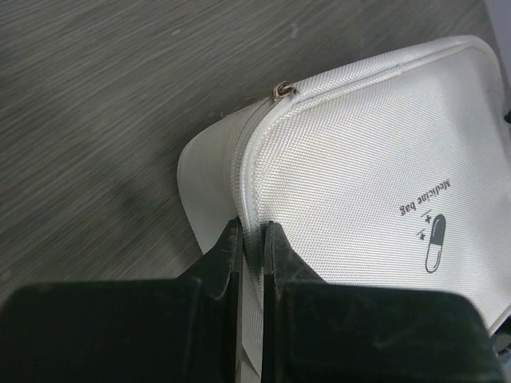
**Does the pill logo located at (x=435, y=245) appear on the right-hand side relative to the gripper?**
Yes

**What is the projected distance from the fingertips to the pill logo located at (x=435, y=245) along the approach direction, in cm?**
2.4

